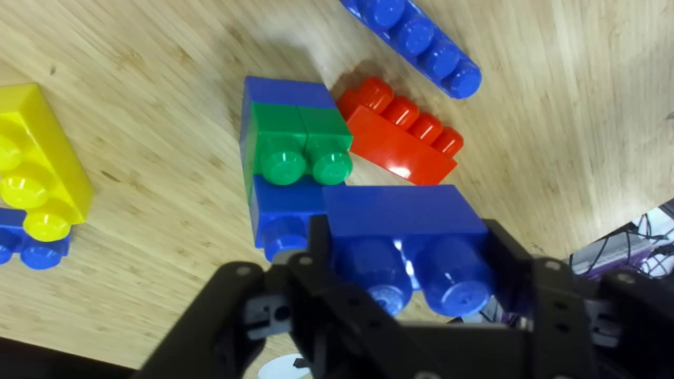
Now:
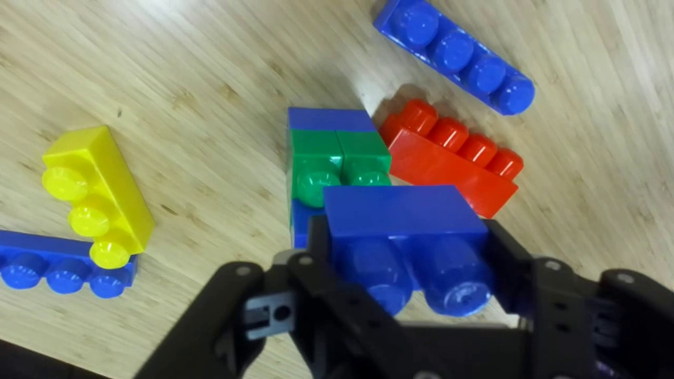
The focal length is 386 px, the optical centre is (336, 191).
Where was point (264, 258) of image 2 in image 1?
[214, 226]
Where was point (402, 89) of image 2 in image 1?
[361, 65]
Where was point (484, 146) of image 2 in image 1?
[432, 125]
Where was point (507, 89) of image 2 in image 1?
[457, 74]
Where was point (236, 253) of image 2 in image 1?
[183, 221]
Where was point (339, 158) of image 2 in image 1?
[302, 136]
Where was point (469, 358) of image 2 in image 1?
on the gripper
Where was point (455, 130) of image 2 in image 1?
[407, 109]
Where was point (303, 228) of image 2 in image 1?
[265, 205]
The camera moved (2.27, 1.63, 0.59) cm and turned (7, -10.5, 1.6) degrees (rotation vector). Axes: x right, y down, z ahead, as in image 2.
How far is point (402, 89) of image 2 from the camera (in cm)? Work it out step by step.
Same point in image 1: (361, 65)
Lens distortion: small
Corrected for the turn = (361, 65) rotated by (-7, 10.5, -1.6) degrees = (429, 111)
Disparity in x = 429 − 402 = 27 px
Pixels from centre = 429 − 336 = 93 px
Depth = (focal length × move right − pixels from centre × move ahead) ÷ disparity = (386 × 2.27 − 93 × 0.59) ÷ 27 = (876.22 − 54.87) ÷ 27 = 821.35 ÷ 27 = 30.4 cm
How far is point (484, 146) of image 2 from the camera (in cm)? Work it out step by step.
Same point in image 1: (432, 125)
Lens distortion: small
Corrected for the turn = (432, 125) rotated by (-7, 10.5, -1.6) degrees = (508, 166)
Disparity in x = 508 − 484 = 24 px
Pixels from centre = 508 − 336 = 172 px
Depth = (focal length × move right − pixels from centre × move ahead) ÷ disparity = (386 × 2.27 − 172 × 0.59) ÷ 24 = (876.22 − 101.48) ÷ 24 = 774.74 ÷ 24 = 32.3 cm
